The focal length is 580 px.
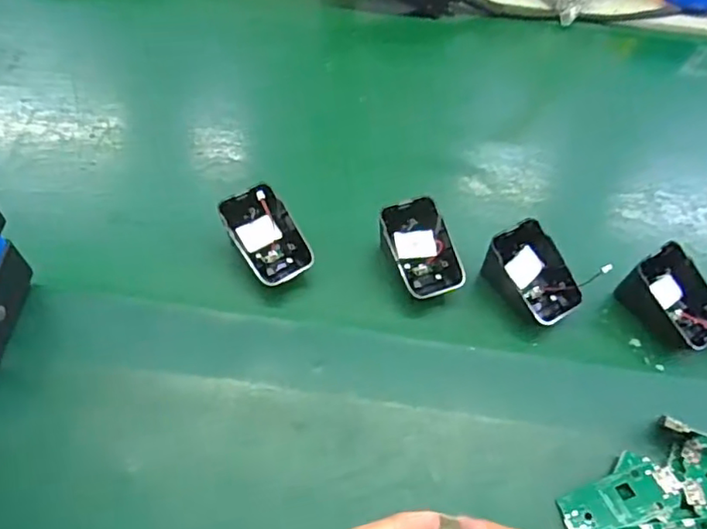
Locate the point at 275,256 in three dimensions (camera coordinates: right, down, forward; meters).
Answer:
(-0.057, -0.004, 0.412)

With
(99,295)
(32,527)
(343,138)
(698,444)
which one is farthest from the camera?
(343,138)

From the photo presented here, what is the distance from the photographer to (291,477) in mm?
339

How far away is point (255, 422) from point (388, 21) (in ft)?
1.575

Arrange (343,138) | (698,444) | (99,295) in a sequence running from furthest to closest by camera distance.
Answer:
(343,138) → (99,295) → (698,444)

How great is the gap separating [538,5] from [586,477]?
19.04 inches

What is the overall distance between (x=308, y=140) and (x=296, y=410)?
272 millimetres

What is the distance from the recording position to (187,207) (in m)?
0.456

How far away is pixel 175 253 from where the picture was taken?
429 millimetres

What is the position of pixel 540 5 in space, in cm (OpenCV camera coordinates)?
(18.5, -25.7, 63.2)

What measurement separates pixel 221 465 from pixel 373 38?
47.9 centimetres

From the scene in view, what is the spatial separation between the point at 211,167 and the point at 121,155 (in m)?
0.071

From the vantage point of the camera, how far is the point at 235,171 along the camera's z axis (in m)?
0.486

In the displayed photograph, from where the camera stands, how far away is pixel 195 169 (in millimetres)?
477

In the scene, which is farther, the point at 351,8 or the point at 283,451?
the point at 351,8

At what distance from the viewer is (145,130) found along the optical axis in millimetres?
492

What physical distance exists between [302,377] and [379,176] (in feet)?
0.691

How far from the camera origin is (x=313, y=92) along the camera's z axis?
0.580 meters

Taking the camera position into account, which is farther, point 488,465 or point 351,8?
point 351,8

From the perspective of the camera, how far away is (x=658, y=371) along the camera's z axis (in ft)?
1.317

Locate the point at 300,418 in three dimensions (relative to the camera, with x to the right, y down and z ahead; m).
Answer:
(-0.034, 0.096, 0.351)

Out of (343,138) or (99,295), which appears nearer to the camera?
(99,295)

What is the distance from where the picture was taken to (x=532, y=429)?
14.27 inches
